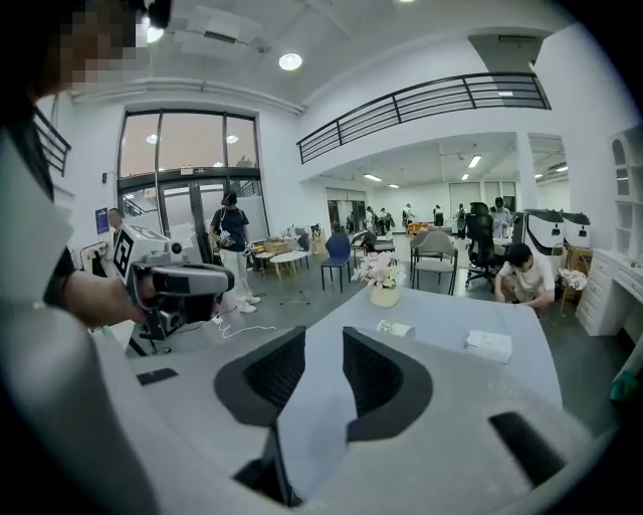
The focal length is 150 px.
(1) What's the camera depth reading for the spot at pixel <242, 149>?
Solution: 10.9ft
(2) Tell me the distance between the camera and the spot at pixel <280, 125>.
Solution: 11.9ft
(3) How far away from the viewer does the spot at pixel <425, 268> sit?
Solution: 5.2ft
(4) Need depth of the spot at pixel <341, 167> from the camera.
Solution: 12.1ft
